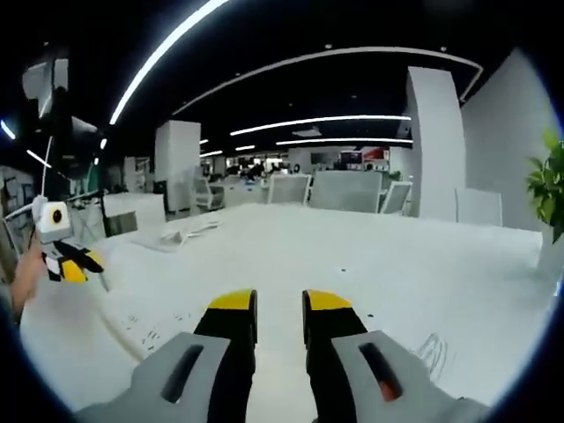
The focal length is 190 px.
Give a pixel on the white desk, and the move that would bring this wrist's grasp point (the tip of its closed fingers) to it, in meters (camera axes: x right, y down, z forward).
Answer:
[371,256], offset (0.204, 0.053, 0.269)

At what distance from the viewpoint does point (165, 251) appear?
0.409 meters

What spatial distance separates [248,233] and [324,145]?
442.3cm

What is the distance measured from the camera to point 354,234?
1.824 ft

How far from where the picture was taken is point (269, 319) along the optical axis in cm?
21.6

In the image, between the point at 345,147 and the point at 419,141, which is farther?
the point at 345,147

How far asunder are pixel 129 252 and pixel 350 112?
15.204 feet

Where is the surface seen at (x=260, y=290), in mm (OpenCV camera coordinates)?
(-33, 131, 285)

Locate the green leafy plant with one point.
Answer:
(551,189)

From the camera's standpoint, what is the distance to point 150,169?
13.618 ft

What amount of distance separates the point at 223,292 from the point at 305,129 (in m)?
4.704

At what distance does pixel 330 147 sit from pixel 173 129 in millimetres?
3997

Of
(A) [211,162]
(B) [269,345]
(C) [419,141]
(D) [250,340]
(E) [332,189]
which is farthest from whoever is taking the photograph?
(A) [211,162]

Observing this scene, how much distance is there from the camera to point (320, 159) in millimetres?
4561

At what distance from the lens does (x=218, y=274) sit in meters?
0.328

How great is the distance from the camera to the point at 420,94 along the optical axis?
5.405 ft

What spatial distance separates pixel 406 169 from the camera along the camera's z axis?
12.066 feet

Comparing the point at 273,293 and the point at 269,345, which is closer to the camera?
the point at 269,345

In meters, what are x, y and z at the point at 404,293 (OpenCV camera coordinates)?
(0.205, 0.138, 0.239)
